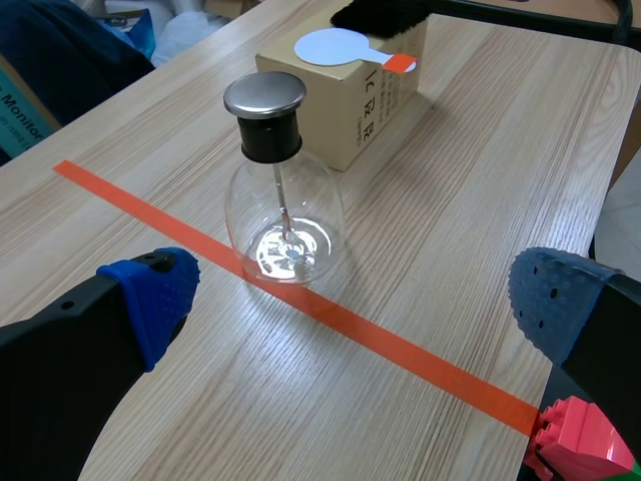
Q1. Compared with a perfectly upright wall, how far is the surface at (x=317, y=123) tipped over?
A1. Approximately 0 degrees.

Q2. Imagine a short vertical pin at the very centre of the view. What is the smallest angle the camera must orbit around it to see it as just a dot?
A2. Approximately 38 degrees.

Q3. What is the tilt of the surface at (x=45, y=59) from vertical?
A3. Approximately 14 degrees.

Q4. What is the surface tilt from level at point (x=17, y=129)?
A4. Approximately 76 degrees.

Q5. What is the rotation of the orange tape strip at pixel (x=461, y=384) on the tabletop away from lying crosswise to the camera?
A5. Approximately 33 degrees.

